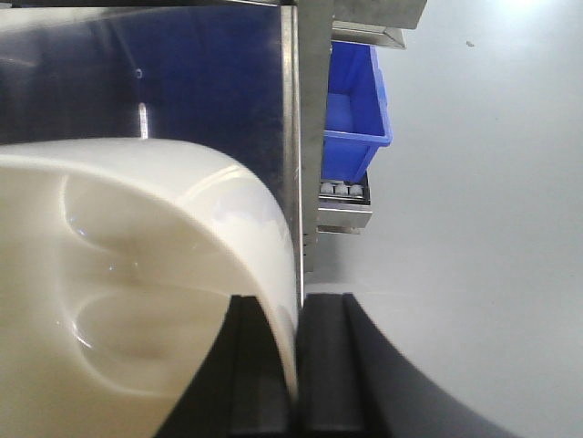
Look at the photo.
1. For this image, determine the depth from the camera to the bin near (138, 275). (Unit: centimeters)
roughly 17.5cm
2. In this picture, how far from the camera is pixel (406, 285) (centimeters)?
roughly 126.3cm
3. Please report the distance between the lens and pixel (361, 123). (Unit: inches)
roughly 47.8in
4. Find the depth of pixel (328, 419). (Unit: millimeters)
roughly 75mm
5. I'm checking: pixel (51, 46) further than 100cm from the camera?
nope
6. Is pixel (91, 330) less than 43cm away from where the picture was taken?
yep
